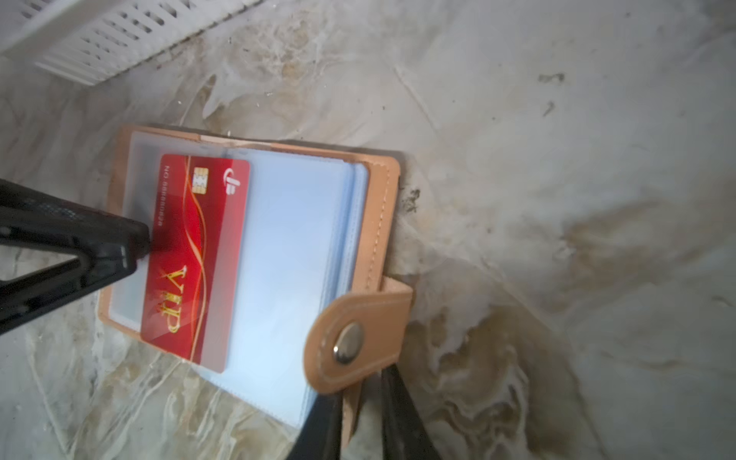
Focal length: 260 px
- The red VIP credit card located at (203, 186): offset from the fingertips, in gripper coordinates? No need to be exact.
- left by 7 centimetres; up by 5 centimetres; forward by 5 centimetres
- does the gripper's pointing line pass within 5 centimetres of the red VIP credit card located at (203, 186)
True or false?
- false
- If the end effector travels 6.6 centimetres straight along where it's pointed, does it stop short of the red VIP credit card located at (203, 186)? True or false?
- false
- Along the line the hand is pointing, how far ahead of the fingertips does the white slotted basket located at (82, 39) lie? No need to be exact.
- around 8 centimetres
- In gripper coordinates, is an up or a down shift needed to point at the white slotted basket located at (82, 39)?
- up
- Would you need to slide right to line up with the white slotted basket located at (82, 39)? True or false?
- false
